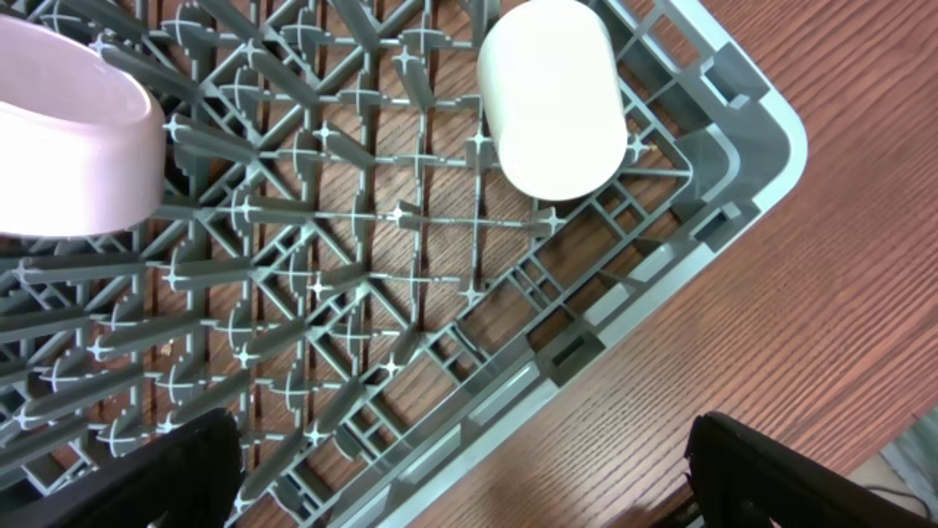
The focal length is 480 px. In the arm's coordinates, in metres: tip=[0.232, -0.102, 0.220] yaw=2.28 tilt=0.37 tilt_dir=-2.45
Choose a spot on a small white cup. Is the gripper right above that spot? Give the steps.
Small white cup: at (548, 75)
Spot straight below the gripper: (463, 295)
Gap right in the picture: about 0.037 m
Gap up in the picture: about 0.111 m
Picture right, in the arm's axes = (cos(yaw), sin(yaw)) = (cos(2.28), sin(2.28)) = (-0.651, 0.759)
Picture up, in the arm's axes = (-sin(yaw), cos(yaw)) = (-0.759, -0.651)
Move = gap right * picture right + gap up * picture up = 0.037 * (-0.651, 0.759) + 0.111 * (-0.759, -0.651) = (-0.108, -0.044) m
Goal = tip + move = (0.232, -0.102) + (-0.108, -0.044) = (0.124, -0.146) m
Distance to move = sqrt((-0.108)^2 + (-0.044)^2) = 0.117 m
Lined up (within 0.02 m)? 0.117 >= 0.02, so no
